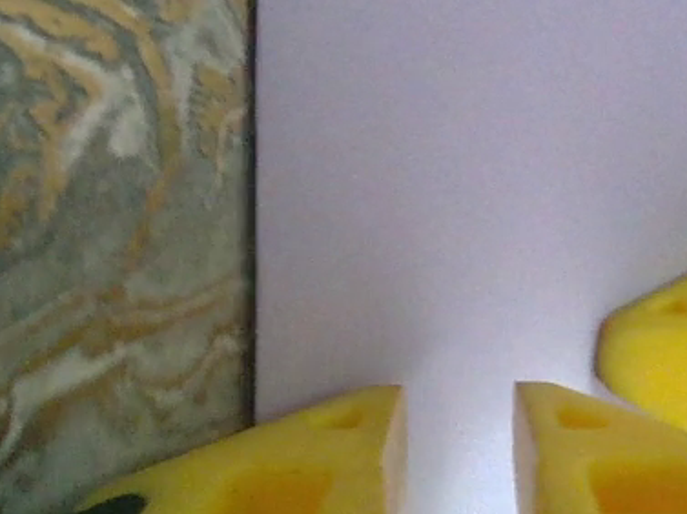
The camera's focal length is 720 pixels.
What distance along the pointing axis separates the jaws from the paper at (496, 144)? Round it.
2 cm
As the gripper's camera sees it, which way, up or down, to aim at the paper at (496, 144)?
up
